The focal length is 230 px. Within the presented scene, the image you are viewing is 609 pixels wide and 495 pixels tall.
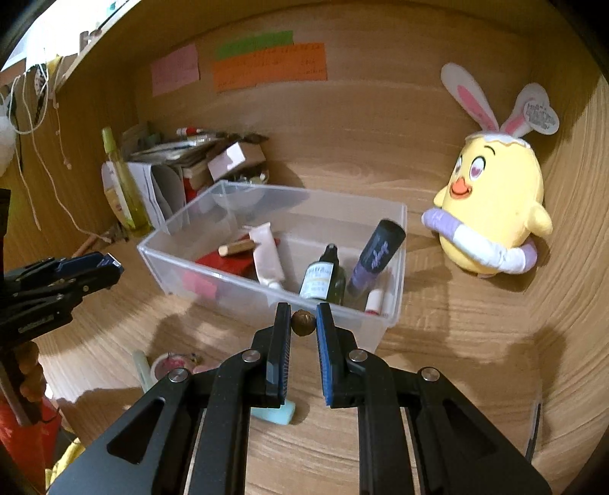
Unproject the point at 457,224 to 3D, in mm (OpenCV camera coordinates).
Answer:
(160, -28, 200)

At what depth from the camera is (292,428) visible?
0.146m

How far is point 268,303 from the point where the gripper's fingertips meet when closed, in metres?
0.053

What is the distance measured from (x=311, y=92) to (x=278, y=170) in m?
0.156

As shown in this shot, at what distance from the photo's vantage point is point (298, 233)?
32.8 cm

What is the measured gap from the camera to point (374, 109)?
0.287 metres

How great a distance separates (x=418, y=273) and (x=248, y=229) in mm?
252

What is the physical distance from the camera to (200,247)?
0.979 feet

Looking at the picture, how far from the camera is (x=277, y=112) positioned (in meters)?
0.338

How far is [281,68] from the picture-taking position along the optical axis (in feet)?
0.935

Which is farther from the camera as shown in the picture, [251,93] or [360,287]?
[251,93]

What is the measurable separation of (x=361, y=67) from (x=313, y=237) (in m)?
0.264

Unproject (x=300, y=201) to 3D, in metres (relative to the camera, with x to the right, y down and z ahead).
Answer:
(0.001, -0.065, 0.292)

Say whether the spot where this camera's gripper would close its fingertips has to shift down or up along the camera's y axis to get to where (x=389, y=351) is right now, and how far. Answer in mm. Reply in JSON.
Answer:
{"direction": "down", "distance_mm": 55}

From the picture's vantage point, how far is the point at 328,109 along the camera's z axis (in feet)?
1.022

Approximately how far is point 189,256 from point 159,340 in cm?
11.7

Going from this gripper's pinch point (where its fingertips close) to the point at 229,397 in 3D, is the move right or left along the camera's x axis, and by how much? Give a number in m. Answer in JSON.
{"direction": "left", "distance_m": 0.020}

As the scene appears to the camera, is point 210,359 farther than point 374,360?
Yes

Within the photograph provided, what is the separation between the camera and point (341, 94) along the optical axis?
288 mm

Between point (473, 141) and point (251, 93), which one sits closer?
point (473, 141)

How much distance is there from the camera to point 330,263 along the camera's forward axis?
0.221 metres

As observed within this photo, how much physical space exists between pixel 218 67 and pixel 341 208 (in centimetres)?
34.0

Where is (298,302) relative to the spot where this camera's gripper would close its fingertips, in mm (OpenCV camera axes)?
(-3, -3, 26)

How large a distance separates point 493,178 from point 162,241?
0.371m

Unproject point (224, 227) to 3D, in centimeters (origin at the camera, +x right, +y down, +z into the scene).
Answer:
(-11.4, -3.8, 34.2)

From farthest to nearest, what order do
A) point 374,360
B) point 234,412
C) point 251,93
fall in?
point 251,93 > point 374,360 > point 234,412

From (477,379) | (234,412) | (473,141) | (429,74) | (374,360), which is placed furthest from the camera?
(429,74)
